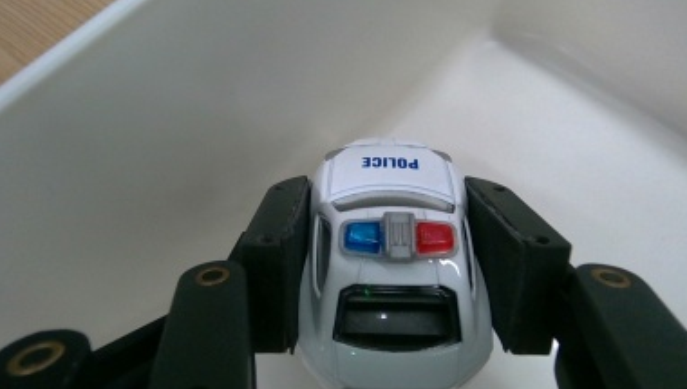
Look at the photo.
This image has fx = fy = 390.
the white bin at (149, 132) depth:
8.1 cm.
the small white police car at (391, 268) depth from viewpoint:
7.6 cm.
front-most of the point at (304, 6), the point at (516, 127):
The point at (304, 6).
distance camera to the point at (244, 201):
12.4 cm.
estimated depth of the point at (400, 341):
7.2 cm.
the point at (134, 380) depth:
6.4 cm.
